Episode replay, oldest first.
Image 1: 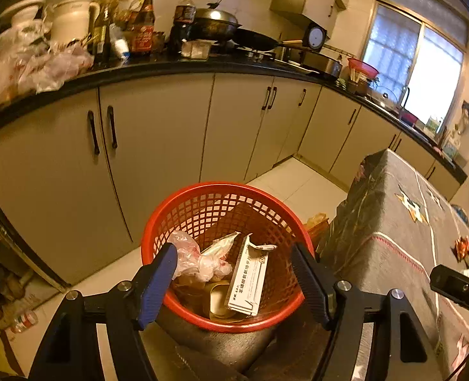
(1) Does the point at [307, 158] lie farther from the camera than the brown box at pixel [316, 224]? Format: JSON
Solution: {"value": true}
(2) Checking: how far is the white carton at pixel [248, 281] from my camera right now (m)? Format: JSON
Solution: {"value_m": 0.255}
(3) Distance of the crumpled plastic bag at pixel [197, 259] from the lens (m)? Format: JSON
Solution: {"value_m": 0.239}
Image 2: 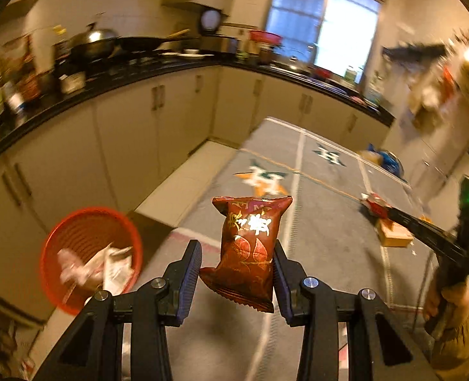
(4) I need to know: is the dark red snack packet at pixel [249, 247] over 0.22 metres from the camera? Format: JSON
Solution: {"value": false}
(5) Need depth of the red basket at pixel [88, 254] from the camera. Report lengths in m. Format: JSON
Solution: {"value_m": 0.329}
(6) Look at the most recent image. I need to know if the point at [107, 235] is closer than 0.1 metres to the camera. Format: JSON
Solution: {"value": false}
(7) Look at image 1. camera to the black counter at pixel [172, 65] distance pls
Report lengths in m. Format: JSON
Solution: {"value_m": 0.460}
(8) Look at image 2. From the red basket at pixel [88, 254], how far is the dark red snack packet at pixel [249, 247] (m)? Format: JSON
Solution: {"value_m": 0.416}
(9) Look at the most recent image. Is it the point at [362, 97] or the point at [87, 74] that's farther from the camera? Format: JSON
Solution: {"value": "point at [362, 97]"}
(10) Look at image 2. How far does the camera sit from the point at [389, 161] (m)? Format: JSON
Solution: {"value_m": 0.815}
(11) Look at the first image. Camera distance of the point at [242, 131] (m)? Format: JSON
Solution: {"value_m": 0.945}
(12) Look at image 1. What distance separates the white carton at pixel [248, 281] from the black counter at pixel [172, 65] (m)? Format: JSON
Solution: {"value_m": 0.561}
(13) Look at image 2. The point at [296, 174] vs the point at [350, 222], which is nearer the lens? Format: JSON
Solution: {"value": "point at [350, 222]"}
